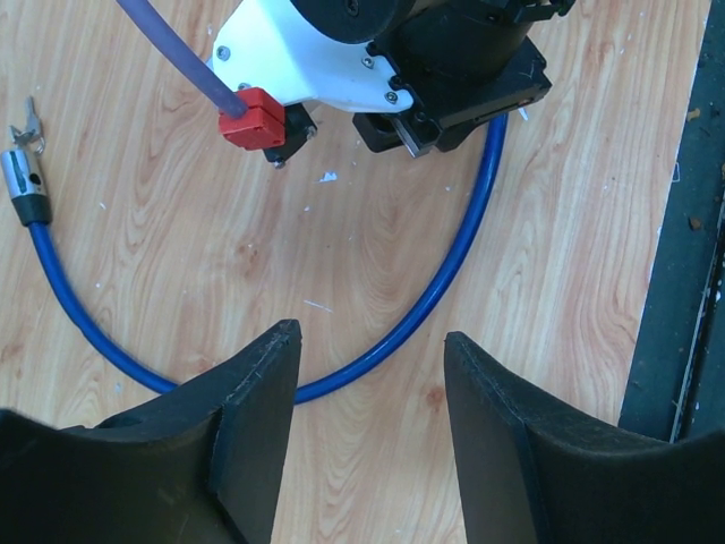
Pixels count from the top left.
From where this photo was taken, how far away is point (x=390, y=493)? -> Its depth is about 33.3 centimeters.
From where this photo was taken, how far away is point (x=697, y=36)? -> Its depth is about 31.0 centimeters.
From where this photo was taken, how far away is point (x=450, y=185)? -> Its depth is about 33.9 centimeters.
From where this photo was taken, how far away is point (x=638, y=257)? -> Its depth is about 30.8 centimeters.
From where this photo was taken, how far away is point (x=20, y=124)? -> Its depth is about 42.4 centimeters.
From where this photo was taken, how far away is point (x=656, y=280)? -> Its depth is about 31.2 centimeters.
